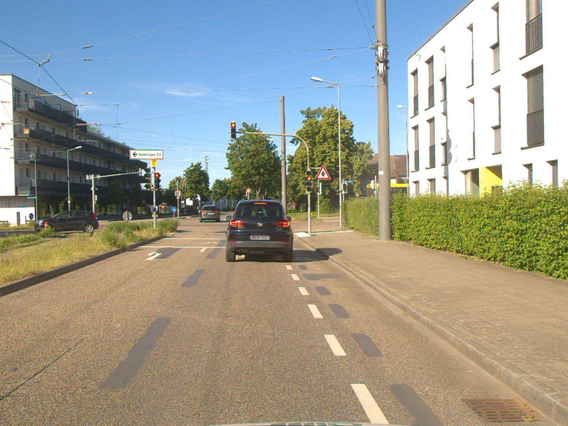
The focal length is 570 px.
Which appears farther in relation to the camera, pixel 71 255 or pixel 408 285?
pixel 71 255

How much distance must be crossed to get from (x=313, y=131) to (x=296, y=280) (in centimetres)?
5100

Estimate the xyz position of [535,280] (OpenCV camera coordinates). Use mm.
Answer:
(4377, 1124, 9955)

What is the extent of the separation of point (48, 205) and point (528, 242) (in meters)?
74.1

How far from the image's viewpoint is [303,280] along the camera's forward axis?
38.7 ft

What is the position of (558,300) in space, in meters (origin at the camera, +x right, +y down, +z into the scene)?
(3.89, 1.18, 8.10)

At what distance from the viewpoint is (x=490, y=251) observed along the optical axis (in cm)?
1361

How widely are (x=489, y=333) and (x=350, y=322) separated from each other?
1917 millimetres

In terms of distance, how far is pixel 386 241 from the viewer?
21.5 m

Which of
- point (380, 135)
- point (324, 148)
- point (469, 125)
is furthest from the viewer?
point (324, 148)

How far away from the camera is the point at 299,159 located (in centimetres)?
6007

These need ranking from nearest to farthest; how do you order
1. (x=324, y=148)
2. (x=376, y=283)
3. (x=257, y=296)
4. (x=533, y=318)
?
(x=533, y=318)
(x=257, y=296)
(x=376, y=283)
(x=324, y=148)

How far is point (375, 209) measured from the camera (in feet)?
82.3

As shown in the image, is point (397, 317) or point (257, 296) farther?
point (257, 296)

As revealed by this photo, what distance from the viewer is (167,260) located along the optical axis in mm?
15893

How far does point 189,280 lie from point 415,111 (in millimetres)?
22901

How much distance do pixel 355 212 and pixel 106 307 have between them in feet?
74.4

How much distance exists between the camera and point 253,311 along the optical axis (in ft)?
27.5

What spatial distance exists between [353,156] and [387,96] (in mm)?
40855

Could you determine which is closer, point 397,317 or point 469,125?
point 397,317

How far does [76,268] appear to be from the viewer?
13.8 meters

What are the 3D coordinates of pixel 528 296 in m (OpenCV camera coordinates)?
(3.61, 1.18, 8.44)

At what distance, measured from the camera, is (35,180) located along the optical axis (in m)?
71.4
